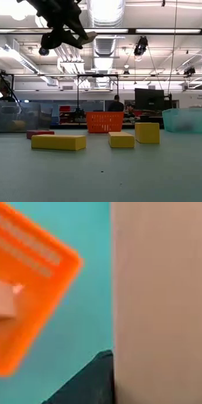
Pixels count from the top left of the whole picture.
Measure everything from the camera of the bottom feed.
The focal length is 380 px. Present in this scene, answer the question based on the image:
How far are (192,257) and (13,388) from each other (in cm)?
26.4

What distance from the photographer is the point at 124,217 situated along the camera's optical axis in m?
0.082

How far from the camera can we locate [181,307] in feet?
0.278

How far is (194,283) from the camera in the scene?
8.3 cm

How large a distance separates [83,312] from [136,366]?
270mm

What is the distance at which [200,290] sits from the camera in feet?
0.274

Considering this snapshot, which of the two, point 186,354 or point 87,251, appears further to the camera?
point 87,251

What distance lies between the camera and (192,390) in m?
0.089

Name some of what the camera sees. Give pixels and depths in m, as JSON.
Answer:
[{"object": "pale tan bar block", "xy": [181, 296], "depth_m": 0.084}]

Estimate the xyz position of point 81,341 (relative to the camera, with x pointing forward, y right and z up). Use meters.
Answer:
(0.348, -0.017, -0.035)

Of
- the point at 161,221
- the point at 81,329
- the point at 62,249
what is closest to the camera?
the point at 161,221

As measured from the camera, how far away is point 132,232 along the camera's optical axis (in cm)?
8.2

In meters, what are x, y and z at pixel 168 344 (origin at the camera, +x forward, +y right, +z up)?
(0.087, 0.016, -0.010)

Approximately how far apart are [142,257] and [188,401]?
0.119 feet

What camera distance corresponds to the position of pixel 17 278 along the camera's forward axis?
1.124ft

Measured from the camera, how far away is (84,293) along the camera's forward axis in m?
0.364

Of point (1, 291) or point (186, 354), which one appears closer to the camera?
point (186, 354)
